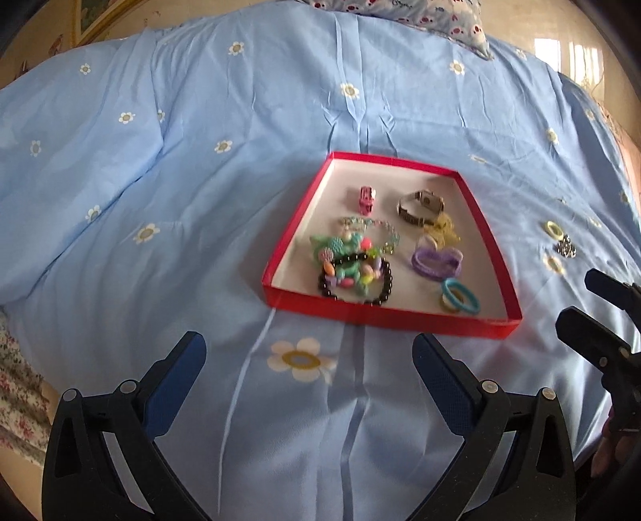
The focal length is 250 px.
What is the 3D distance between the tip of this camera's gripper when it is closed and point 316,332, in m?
0.054

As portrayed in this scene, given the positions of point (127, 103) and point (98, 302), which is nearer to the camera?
point (98, 302)

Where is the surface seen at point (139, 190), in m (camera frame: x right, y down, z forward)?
(-0.387, -0.167, 0.450)

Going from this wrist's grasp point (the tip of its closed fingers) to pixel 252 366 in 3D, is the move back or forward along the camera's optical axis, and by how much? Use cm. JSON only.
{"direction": "forward", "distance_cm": 2.2}

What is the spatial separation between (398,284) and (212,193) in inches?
12.80

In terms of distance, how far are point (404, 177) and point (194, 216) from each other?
32.9 centimetres

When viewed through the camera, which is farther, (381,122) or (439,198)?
(381,122)

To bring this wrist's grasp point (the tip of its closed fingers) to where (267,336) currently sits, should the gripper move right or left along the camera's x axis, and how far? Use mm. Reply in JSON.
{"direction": "left", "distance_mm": 31}

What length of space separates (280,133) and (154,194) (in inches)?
12.07

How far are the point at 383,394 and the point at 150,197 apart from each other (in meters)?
0.512

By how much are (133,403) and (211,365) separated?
0.107 metres

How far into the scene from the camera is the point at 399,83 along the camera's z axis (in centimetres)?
45.2

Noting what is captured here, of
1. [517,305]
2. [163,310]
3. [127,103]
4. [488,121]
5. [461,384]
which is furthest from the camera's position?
[127,103]

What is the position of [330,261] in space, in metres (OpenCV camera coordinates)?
(0.019, -0.002, 0.214)

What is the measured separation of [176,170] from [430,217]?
535 mm

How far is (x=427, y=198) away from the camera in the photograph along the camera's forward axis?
11.27 inches

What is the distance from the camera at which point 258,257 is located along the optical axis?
0.230m

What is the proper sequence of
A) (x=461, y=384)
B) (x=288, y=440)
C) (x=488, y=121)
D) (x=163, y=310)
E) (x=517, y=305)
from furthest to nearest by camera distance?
(x=488, y=121)
(x=163, y=310)
(x=517, y=305)
(x=288, y=440)
(x=461, y=384)

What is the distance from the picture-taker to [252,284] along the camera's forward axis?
20.8 centimetres

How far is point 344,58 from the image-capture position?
436 millimetres

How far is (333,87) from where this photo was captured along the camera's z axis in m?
0.454

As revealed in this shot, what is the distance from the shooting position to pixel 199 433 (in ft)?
0.377

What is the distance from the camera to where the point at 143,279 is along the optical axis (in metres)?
0.255

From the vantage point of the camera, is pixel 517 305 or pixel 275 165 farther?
pixel 275 165

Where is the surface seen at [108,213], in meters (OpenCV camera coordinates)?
(-0.436, -0.110, 0.398)

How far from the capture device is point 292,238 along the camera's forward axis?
23.4 centimetres

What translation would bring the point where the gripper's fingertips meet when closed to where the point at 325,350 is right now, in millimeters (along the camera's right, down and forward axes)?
(12, 28, 40)
